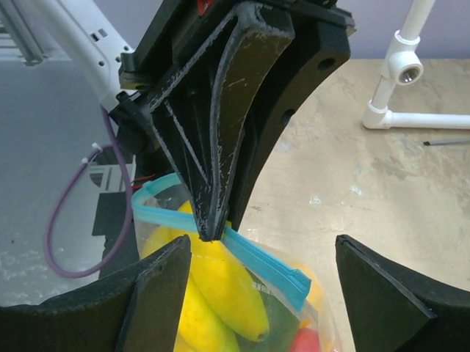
Q: The gripper needs to line up with the teal-blue zipper @ [286, 278]; what side-to-side move does that take, in inches? Reply in plain English.
A: About 0.4 in to the right, I think.
